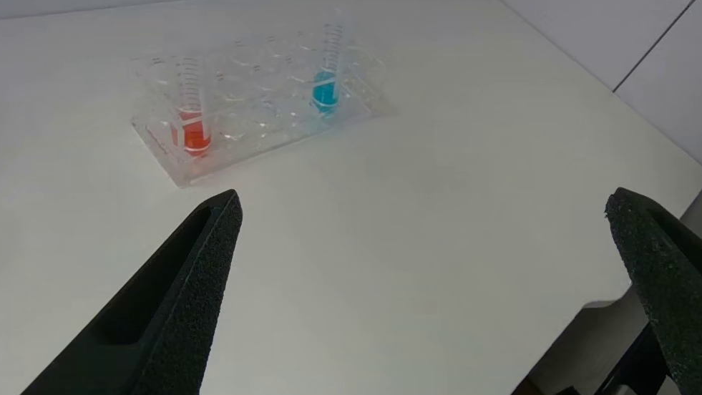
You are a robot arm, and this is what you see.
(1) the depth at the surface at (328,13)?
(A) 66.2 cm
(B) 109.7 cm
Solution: A
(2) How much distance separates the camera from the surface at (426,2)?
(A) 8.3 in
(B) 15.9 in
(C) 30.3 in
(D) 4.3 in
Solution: C
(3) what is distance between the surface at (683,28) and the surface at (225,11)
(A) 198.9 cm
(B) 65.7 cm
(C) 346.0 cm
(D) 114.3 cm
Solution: B
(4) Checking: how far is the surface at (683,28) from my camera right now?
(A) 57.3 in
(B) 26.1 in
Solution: B
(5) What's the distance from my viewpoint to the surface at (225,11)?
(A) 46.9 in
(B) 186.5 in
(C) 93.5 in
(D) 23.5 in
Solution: D
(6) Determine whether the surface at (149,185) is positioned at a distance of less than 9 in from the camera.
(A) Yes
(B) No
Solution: B
